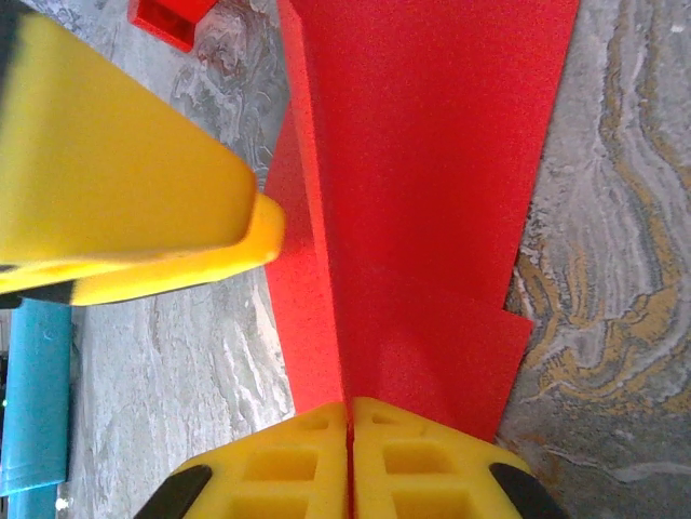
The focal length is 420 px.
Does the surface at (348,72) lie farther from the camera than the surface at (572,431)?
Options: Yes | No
Yes
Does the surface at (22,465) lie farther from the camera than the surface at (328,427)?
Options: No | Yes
Yes
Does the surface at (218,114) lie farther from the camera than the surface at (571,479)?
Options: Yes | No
Yes
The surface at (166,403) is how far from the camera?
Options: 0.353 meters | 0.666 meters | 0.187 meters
0.187 meters
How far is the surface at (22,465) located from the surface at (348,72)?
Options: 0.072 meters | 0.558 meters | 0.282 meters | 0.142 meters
0.282 meters
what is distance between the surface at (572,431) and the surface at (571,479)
0.008 meters
